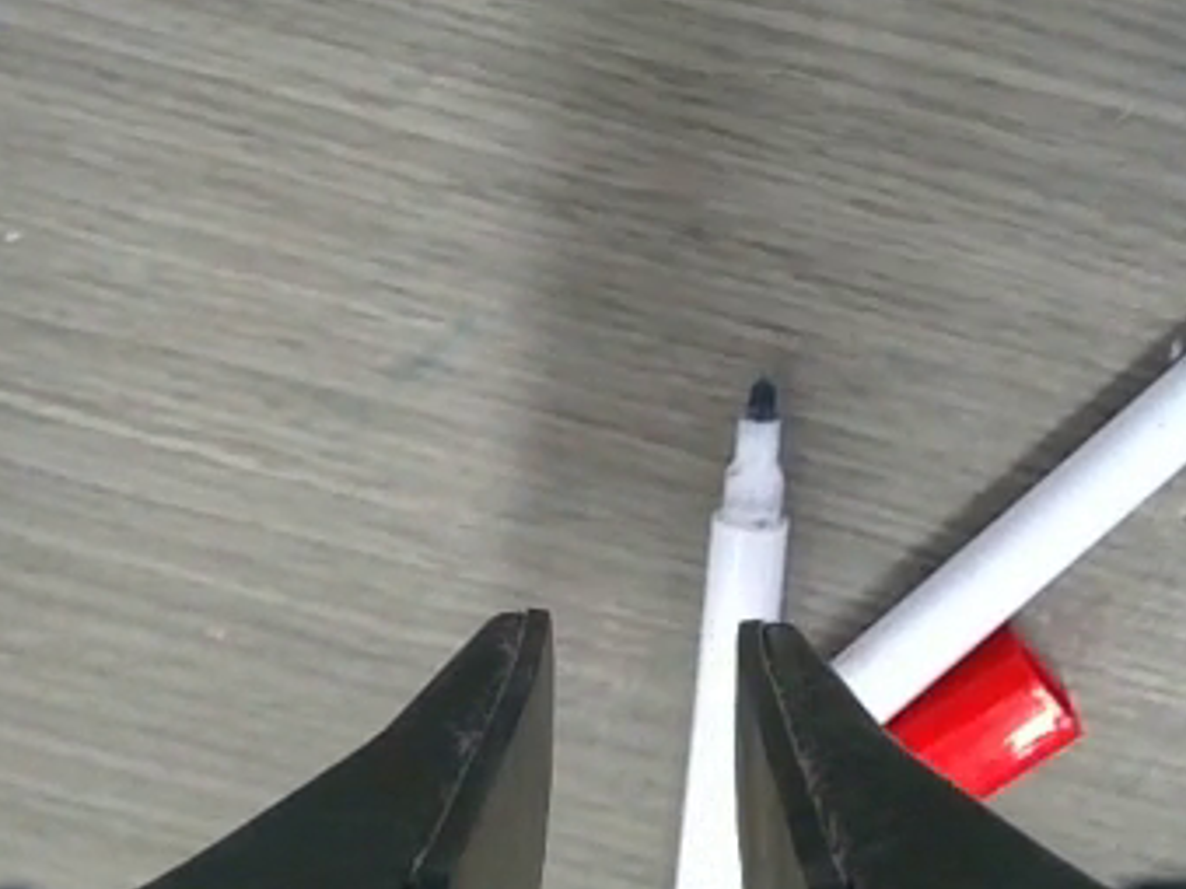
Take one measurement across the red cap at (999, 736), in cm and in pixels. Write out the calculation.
True size ≈ 1.4 cm
Edges: (948, 676), (1028, 769)
Size in pixels = √((1028 − 948)² + (769 − 676)²) = 123 px
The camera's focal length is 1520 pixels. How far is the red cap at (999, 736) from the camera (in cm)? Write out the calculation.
Depth = focal length × true size / size in pixels = 1520 × 1.4 / 123 = 17.3 cm
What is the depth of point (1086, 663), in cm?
18.4
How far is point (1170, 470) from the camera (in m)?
0.169
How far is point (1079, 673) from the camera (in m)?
0.185
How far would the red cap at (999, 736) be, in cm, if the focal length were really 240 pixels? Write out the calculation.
Depth = focal length × true size / size in pixels = 240 × 1.4 / 123 = 2.7 cm
